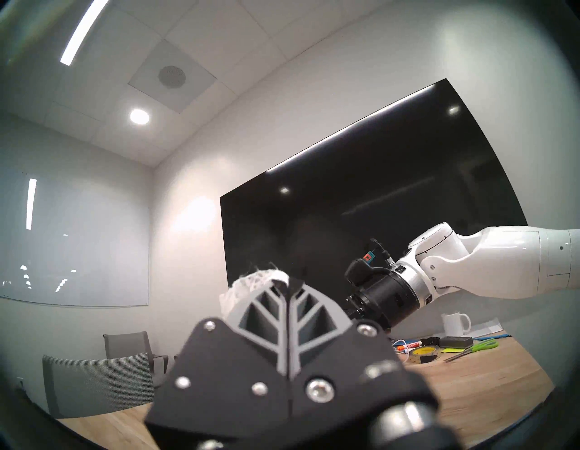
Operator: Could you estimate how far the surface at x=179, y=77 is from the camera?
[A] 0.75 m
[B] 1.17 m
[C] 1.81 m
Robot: C
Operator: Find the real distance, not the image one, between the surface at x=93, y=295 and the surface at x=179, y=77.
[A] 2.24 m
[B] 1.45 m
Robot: A
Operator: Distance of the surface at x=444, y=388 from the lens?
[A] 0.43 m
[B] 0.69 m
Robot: A
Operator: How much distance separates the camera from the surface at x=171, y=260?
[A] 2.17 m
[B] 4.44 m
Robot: A
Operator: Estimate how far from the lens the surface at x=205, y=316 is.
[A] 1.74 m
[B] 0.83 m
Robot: A
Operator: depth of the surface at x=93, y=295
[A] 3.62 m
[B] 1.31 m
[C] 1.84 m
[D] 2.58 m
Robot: C
